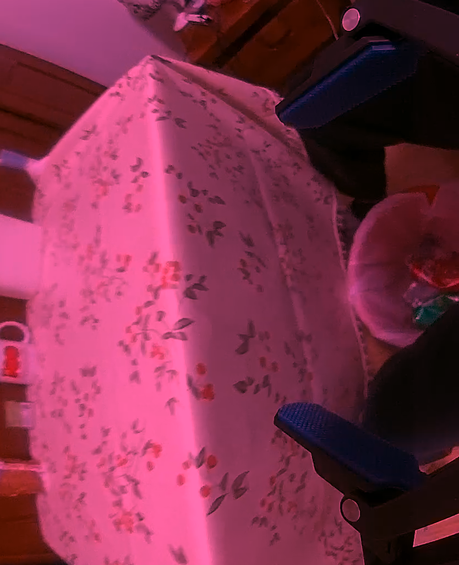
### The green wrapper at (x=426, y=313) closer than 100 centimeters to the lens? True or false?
true

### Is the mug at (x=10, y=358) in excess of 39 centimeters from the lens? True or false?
true

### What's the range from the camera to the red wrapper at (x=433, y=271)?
69.5 centimeters

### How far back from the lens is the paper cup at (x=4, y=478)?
44.1 centimeters

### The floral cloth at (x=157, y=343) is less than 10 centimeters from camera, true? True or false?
false

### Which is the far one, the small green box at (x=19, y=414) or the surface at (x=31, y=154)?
the surface at (x=31, y=154)

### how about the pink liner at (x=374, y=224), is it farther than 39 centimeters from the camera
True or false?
true

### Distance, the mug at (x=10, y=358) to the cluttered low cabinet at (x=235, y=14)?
111.0 centimeters

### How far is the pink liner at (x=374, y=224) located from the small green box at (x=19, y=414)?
79.5 centimeters

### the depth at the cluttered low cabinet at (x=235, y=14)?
81.3 centimeters

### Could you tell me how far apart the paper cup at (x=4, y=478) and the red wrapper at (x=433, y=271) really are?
99.1 centimeters

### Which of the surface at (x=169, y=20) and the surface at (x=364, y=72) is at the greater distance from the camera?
the surface at (x=169, y=20)

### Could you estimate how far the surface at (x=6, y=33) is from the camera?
88.1 centimeters

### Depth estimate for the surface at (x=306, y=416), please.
10.4 centimeters

